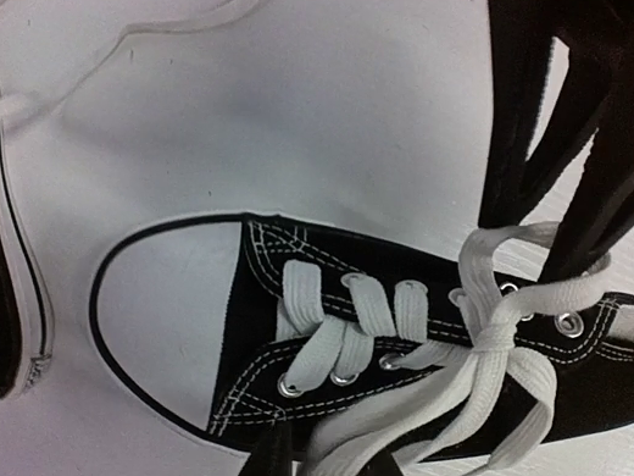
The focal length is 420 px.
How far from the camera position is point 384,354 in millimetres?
117

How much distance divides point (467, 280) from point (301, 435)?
0.069m

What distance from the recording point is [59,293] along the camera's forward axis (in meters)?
0.159

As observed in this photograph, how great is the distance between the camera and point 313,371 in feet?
0.390

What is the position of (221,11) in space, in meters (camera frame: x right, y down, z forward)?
(-0.051, -0.120, 0.195)

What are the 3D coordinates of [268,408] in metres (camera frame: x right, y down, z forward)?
(-0.015, 0.053, 0.122)

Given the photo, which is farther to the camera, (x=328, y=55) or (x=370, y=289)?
(x=328, y=55)

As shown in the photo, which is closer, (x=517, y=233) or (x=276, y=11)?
(x=517, y=233)

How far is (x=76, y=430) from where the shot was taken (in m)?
0.147

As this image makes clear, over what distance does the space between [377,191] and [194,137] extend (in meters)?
0.085

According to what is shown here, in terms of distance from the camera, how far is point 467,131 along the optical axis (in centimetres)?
18.8

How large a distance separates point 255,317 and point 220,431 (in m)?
0.041

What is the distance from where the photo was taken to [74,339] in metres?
0.156

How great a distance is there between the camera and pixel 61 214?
0.167 metres

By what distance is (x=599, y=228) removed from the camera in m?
0.080

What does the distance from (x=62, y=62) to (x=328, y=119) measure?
5.91 inches

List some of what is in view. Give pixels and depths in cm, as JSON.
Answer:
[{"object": "knot", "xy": [500, 336], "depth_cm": 9.7}]

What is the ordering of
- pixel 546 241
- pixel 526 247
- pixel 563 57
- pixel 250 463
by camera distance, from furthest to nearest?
pixel 563 57
pixel 526 247
pixel 546 241
pixel 250 463
